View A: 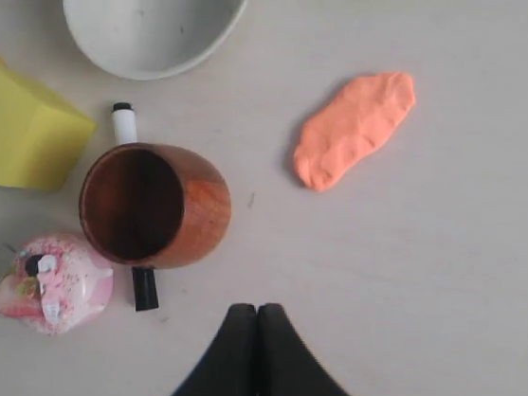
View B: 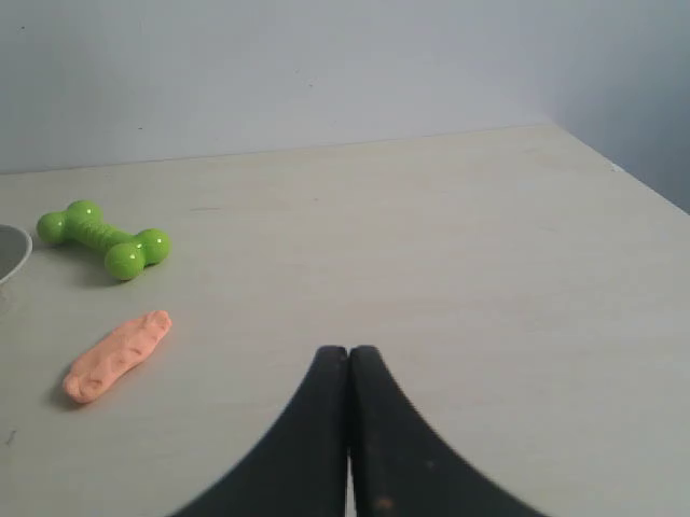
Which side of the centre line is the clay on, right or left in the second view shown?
left
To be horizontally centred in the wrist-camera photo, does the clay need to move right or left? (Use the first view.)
left
